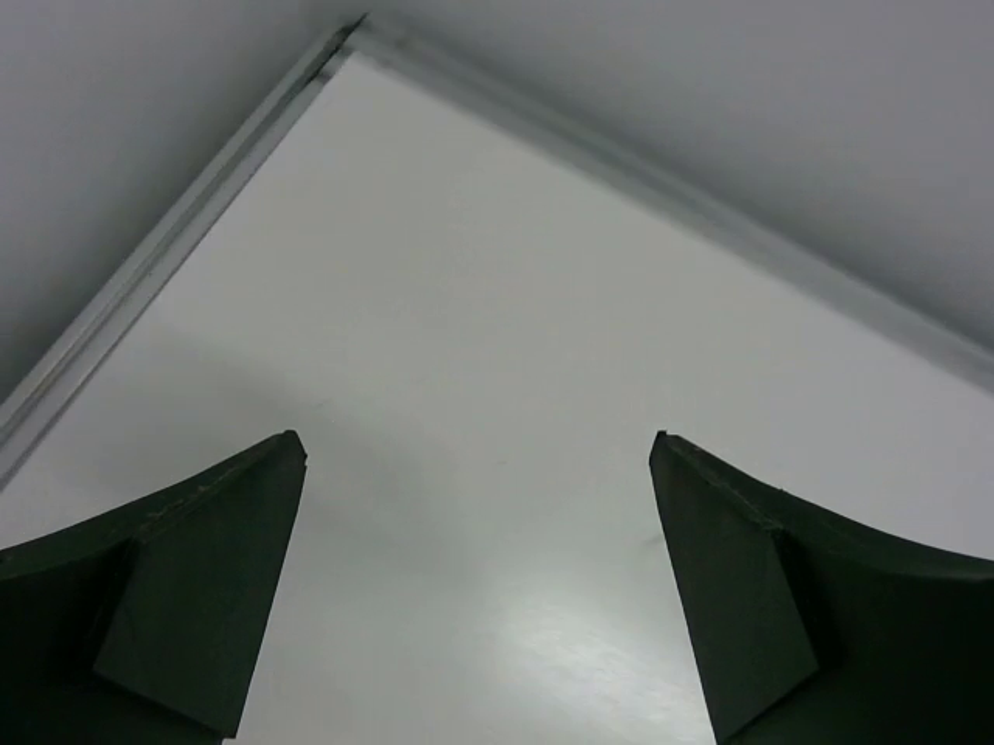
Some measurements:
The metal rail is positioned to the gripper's left.
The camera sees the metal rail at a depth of 0.407m.
